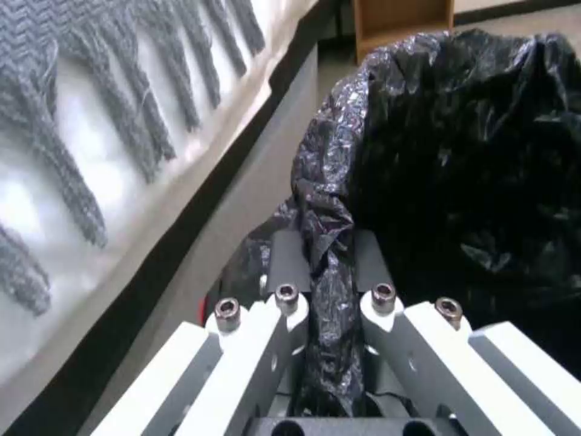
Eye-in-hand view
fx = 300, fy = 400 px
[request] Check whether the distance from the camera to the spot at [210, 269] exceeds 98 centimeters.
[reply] no
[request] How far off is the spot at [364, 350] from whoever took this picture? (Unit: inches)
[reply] 3.7 inches
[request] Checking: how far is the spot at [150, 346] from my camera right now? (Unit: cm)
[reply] 36.9 centimeters
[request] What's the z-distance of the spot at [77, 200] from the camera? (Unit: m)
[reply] 0.196 meters
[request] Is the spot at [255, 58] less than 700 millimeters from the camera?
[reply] yes
